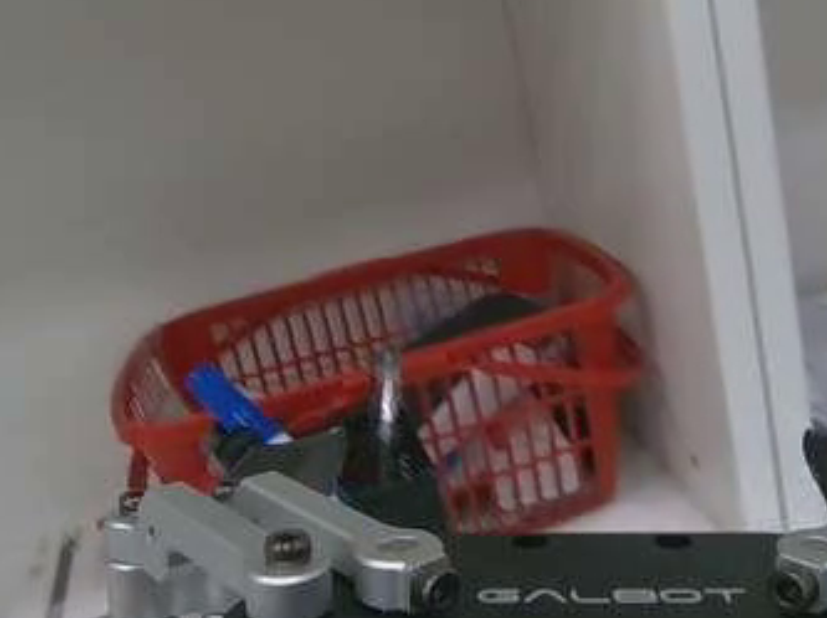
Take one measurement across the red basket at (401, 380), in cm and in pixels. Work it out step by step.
Real span ≈ 25.3 cm
Edge pixels: (117, 380), (634, 380)
Span in pixels = 634 − 117 = 517 px
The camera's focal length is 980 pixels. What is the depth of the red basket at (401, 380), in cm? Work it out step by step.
Distance from the camera = focal length × real span ÷ span in pixels = 980 × 25.3 ÷ 517 = 48.0 cm
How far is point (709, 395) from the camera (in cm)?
43.1
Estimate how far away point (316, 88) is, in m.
0.570
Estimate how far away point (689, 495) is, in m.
0.489
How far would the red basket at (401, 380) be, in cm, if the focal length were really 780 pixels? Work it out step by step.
Distance from the camera = focal length × real span ÷ span in pixels = 780 × 25.3 ÷ 517 = 38.2 cm
